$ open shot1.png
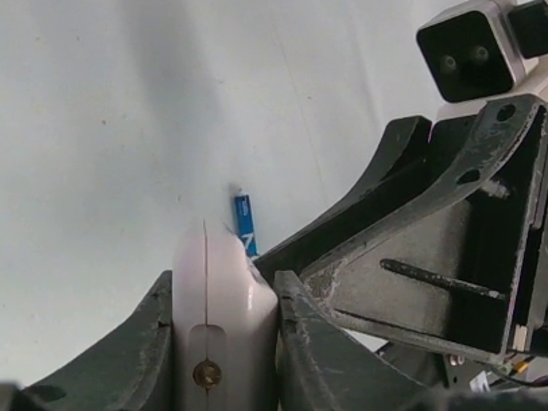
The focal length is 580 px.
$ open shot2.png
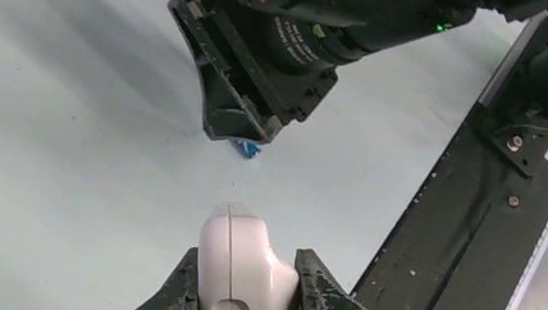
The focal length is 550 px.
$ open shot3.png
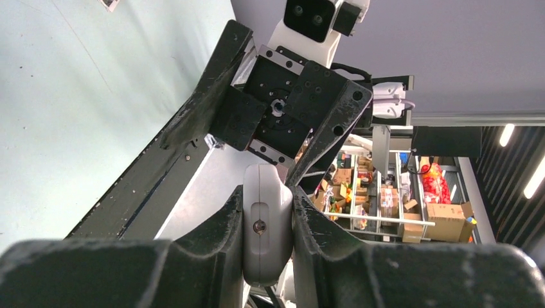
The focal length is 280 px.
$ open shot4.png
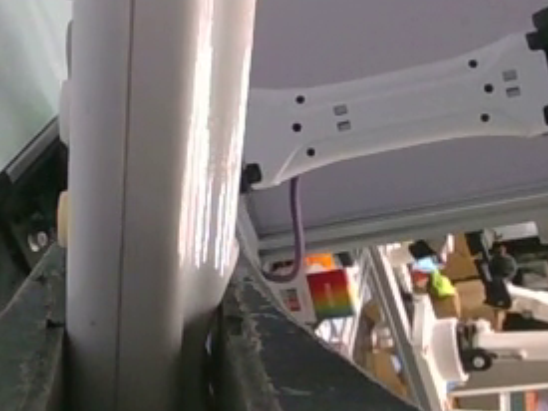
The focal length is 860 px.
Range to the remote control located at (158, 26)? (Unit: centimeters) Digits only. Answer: 8.8
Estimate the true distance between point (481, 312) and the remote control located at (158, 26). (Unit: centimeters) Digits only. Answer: 158.4
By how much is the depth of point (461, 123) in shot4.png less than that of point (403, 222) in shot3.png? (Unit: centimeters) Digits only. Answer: 338.2
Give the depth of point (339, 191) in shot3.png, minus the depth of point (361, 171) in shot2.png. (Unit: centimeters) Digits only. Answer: 380.4
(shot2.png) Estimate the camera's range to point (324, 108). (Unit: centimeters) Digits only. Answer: 46.2
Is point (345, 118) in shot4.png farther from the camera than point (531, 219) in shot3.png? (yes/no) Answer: no
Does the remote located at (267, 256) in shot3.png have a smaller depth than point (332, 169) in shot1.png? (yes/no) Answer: yes
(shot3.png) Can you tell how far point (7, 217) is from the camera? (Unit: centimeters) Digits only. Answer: 27.1
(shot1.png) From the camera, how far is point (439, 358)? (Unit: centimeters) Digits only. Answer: 54.2
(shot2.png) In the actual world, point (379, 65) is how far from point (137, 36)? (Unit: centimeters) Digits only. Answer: 21.2
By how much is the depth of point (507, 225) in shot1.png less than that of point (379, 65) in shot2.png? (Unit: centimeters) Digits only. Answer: 28.1
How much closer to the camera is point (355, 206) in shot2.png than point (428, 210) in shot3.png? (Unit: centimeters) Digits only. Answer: 345.8
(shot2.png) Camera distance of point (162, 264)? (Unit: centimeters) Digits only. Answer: 37.1
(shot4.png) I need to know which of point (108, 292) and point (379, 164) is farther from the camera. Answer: point (379, 164)
